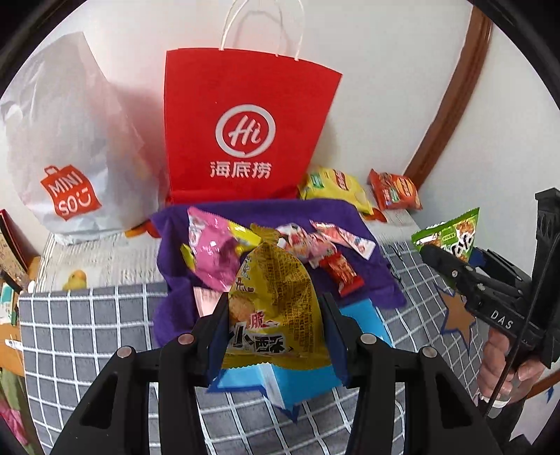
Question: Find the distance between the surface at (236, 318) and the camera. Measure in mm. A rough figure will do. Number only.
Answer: 100

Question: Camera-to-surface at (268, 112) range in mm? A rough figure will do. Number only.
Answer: 252

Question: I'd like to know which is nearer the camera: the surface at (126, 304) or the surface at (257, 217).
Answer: surface at (126, 304)

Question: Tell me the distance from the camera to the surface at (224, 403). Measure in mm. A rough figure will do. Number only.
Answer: 191

